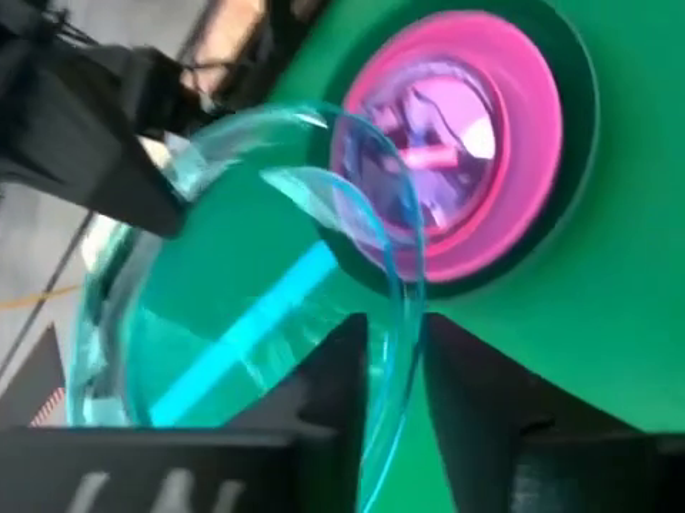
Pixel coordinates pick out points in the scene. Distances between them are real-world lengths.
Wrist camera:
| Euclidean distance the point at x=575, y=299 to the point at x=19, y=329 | 153.4 inches |
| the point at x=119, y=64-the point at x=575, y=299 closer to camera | The point at x=575, y=299 |
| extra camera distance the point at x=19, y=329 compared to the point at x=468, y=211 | 117.0 inches |
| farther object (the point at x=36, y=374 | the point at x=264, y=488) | The point at x=36, y=374 |
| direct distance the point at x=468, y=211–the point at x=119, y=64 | 14.3 inches |
